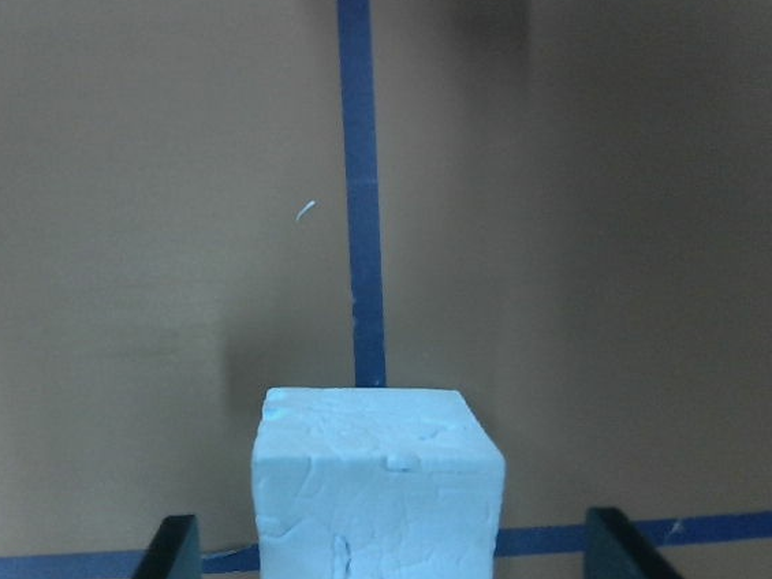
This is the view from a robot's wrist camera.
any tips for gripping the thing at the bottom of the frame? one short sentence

Grip it gently and evenly from both sides, since its surface already looks dented and worn.

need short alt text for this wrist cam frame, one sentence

A pale blue block with a dented surface sits between dark gripper fingertips, where blue lines meet.

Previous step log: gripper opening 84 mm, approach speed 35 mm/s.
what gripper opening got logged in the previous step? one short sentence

The logged gripper opening was 84 mm.

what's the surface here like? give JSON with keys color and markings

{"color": "grayish brown", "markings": "blue lines"}

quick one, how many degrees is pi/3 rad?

60 degrees

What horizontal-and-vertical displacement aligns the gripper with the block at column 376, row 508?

That's 0.1in to the left and 0.4in up.

